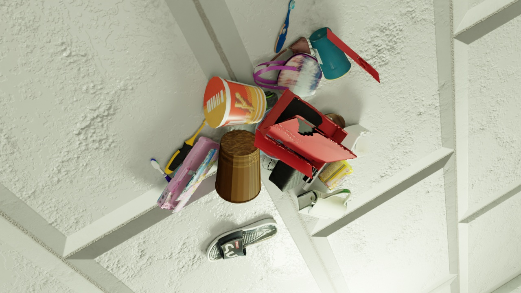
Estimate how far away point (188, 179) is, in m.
0.987
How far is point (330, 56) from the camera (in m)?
0.940
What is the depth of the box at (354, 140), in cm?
115.9
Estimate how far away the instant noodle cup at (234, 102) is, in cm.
93.6
